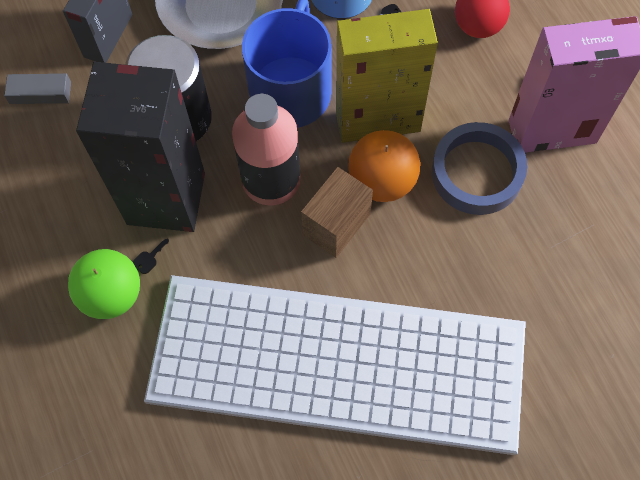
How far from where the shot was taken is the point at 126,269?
871mm

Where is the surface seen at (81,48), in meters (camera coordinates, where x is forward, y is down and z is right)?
(1.005, -0.214, -0.266)

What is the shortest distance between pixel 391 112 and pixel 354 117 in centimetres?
3.9

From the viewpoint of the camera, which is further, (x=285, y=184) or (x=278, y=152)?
(x=285, y=184)

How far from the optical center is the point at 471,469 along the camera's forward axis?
0.849 m

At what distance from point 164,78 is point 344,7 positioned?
0.316 meters

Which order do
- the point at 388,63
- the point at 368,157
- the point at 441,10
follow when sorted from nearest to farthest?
the point at 388,63 → the point at 368,157 → the point at 441,10

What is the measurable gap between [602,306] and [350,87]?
33.6cm

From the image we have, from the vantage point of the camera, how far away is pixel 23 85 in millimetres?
989

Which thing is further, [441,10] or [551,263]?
[441,10]

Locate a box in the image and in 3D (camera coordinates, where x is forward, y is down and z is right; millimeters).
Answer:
(575, 83), at (847, -147, 241)

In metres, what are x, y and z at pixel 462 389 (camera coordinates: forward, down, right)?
(0.860, 0.143, 0.136)

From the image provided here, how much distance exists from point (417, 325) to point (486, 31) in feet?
1.126

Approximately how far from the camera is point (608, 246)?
0.931m

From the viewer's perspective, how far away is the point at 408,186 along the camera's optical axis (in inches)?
35.92

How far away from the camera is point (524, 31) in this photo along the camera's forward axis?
3.381ft

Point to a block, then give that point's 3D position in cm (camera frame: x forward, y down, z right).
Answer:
[336,212], at (88.2, -2.7, 1.6)

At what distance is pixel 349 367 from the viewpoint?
2.852 feet

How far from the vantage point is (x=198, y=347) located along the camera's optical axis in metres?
0.878
